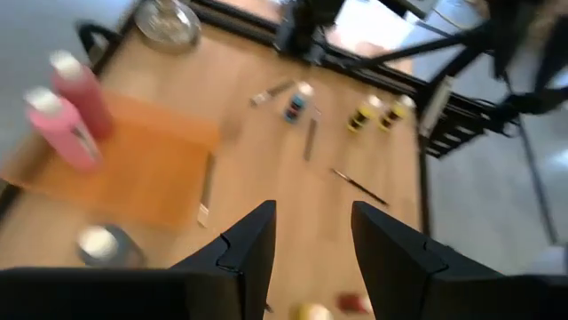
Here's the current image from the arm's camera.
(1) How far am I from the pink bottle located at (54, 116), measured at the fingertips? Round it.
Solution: Something like 40 centimeters.
